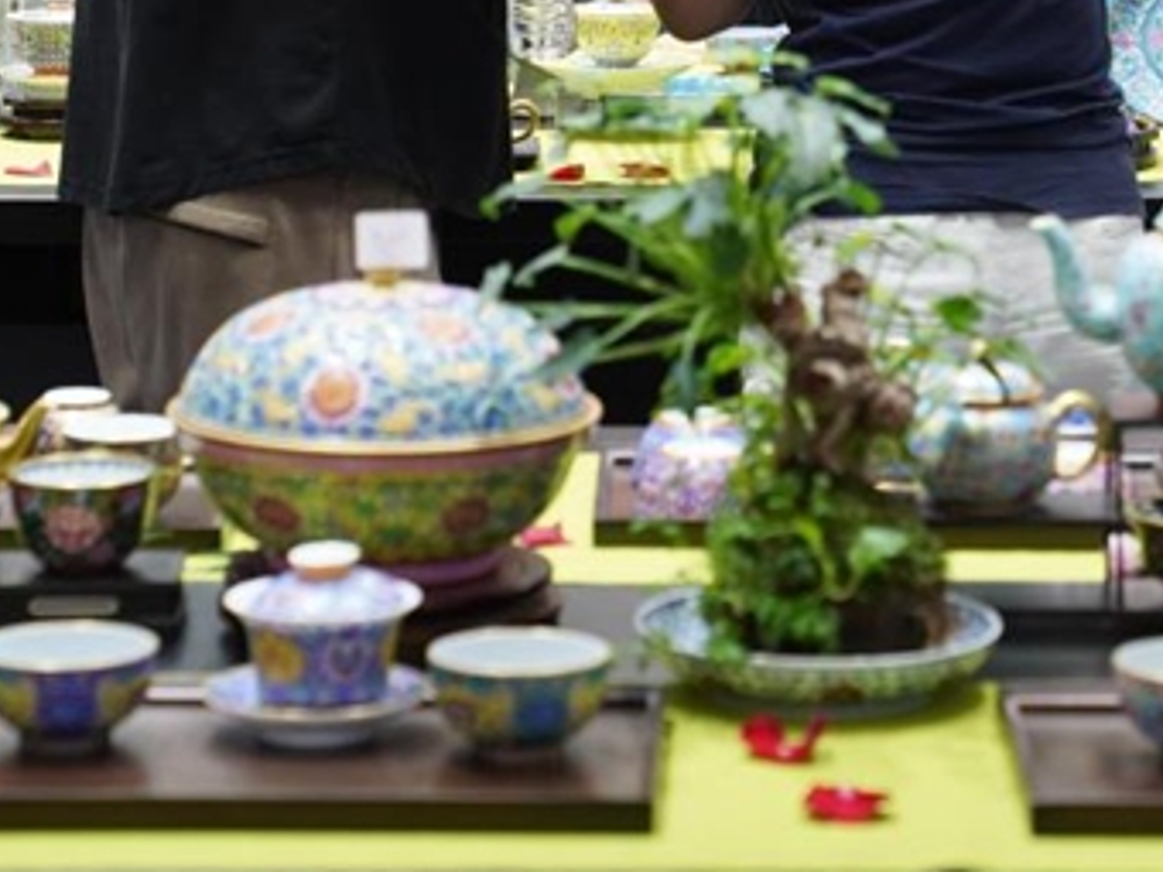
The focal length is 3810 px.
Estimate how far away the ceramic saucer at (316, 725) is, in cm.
209.0
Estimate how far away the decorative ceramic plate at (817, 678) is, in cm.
217.2
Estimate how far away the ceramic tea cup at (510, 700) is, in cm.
207.4
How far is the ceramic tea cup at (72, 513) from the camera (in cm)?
235.4
